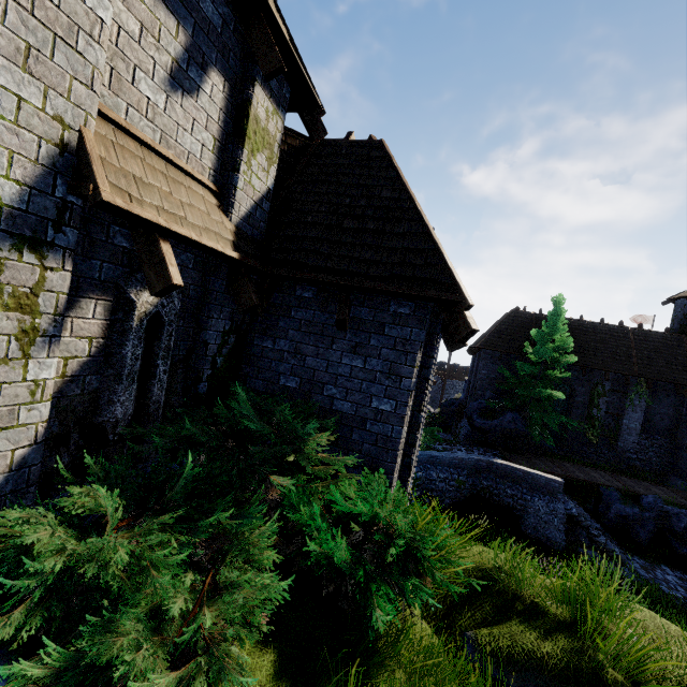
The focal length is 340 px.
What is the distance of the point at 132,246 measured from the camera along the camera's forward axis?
12.0 ft

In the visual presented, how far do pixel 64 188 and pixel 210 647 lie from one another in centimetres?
352

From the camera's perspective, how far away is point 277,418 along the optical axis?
4.32 m

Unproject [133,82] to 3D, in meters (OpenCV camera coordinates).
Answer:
(-2.04, -2.54, 3.34)

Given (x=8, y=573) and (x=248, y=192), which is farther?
(x=248, y=192)

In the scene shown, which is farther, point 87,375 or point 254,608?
point 87,375

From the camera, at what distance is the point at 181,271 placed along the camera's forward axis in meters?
4.38

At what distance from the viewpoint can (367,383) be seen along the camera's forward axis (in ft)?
17.4

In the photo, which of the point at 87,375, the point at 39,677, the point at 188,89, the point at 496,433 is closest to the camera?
the point at 39,677

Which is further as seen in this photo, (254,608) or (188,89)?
(188,89)

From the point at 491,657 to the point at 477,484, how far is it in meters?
12.5

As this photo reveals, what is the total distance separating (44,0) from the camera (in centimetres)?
242

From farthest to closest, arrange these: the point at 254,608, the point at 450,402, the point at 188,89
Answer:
1. the point at 450,402
2. the point at 188,89
3. the point at 254,608

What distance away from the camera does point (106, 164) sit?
293 cm

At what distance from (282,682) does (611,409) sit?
2651 cm

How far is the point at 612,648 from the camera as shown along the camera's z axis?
4.16 metres

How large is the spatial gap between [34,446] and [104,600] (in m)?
1.63

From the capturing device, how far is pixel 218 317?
4.91 metres

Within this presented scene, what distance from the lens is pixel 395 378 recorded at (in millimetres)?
5188

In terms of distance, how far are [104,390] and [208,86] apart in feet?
12.5

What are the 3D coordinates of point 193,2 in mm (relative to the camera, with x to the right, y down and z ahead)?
(-1657, -3771, 3801)

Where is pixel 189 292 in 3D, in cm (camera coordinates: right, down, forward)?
(-205, -68, 457)

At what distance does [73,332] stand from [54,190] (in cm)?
126
